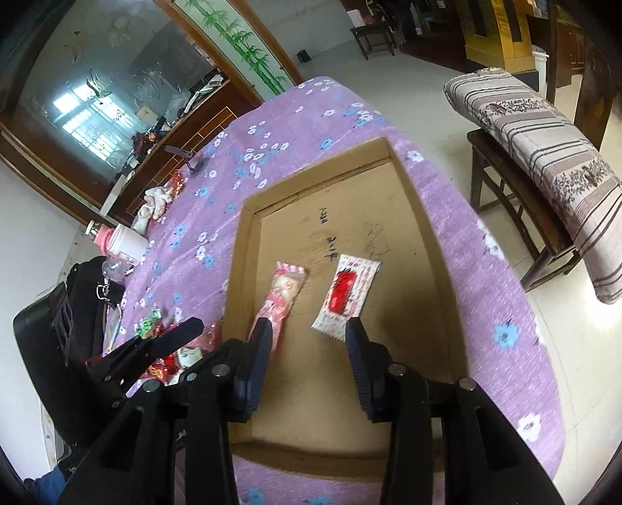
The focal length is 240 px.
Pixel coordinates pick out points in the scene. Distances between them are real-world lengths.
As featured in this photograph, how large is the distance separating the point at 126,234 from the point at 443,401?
2.312 feet

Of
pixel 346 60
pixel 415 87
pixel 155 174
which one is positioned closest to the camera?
pixel 155 174

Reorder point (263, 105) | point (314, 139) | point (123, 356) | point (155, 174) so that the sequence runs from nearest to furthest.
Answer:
1. point (123, 356)
2. point (314, 139)
3. point (263, 105)
4. point (155, 174)

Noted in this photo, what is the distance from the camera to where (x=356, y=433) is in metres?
0.152

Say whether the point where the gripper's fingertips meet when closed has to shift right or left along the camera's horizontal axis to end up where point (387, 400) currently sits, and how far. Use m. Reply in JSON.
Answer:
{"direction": "right", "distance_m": 0.026}

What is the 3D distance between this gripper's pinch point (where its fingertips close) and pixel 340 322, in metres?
0.070

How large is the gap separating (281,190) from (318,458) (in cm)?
29.6

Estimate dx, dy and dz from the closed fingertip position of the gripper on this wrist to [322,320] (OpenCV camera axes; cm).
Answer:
(1.1, 1.6, 7.6)

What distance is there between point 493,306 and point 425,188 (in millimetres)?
138

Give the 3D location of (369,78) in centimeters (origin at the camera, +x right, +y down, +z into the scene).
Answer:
(61.3, -184.2, 183.0)

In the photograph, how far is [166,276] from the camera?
1.345ft

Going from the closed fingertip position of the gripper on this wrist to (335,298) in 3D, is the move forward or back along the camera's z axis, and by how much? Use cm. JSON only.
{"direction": "forward", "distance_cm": 7.3}

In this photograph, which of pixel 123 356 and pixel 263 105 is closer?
pixel 123 356

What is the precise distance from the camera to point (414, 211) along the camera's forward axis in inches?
8.08

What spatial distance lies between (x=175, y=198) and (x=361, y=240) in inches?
22.99

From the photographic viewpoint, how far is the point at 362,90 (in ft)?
5.789

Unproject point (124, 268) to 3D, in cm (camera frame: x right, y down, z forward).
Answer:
(-59.3, 2.4, 60.0)

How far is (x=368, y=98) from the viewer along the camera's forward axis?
1.655 m

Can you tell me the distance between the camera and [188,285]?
36.5 cm

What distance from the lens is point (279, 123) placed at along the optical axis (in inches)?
18.74

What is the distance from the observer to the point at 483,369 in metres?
0.126

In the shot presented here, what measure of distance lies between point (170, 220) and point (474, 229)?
2.051ft

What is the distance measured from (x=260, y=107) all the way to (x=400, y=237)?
0.615 metres

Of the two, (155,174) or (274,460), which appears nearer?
(274,460)

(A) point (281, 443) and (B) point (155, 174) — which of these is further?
(B) point (155, 174)

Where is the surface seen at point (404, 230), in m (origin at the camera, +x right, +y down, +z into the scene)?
(0.089, -0.029, 0.210)

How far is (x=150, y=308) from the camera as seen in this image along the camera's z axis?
40.9cm
